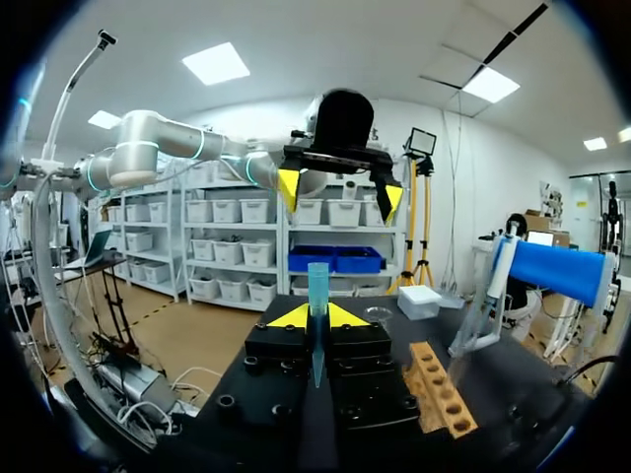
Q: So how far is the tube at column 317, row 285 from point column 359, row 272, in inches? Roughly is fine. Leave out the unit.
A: 70
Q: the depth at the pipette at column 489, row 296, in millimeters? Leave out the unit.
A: 271
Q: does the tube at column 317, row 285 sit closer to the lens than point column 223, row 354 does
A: yes
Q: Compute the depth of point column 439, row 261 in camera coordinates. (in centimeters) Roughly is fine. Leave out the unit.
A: 231
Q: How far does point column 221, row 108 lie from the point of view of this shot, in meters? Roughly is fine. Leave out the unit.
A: 2.39
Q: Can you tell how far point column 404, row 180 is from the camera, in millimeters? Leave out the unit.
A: 1810
